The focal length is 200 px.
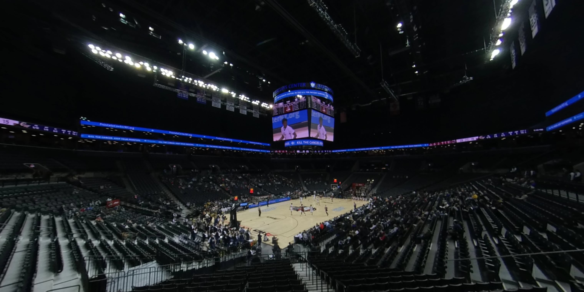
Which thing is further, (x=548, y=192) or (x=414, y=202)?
(x=414, y=202)

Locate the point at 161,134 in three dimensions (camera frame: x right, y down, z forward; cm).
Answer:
(-1869, -166, 2933)

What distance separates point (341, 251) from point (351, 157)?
3827cm

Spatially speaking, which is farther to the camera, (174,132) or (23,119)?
(174,132)

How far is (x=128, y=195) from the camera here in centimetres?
2016

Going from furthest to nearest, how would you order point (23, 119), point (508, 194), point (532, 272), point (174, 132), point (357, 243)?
point (174, 132), point (23, 119), point (508, 194), point (357, 243), point (532, 272)

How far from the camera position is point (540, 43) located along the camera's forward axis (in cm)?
1346

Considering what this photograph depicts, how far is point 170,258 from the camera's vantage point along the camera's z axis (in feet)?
26.0

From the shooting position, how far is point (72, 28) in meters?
13.5

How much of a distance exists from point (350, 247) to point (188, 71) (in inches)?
795

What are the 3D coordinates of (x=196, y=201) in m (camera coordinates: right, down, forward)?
(-10.74, 6.28, 22.97)

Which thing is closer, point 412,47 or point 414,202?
point 412,47

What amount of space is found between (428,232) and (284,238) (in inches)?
363

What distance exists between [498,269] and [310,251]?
6784 millimetres

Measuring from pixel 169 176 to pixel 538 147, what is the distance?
46.3 meters

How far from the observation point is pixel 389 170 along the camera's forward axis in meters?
39.2

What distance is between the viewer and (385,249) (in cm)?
959

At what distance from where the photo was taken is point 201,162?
3406 cm

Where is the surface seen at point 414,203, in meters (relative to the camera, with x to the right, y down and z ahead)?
(10.86, 5.12, 18.17)

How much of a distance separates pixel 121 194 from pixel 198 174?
1118 cm

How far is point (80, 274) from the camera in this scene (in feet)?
19.8

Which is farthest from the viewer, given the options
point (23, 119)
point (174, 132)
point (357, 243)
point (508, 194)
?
point (174, 132)

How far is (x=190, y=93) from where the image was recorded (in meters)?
21.6
